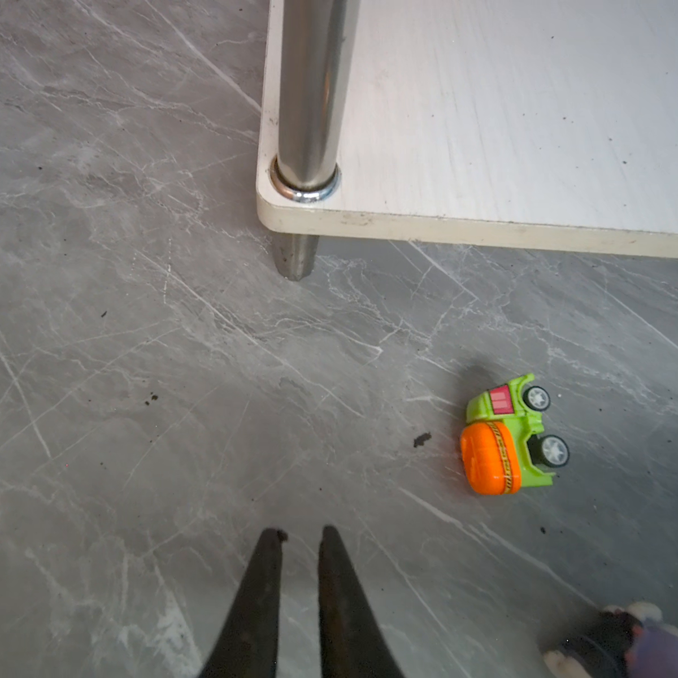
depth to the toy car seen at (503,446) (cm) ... 17
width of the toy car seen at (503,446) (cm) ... 4
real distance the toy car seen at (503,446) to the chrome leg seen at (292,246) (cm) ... 13
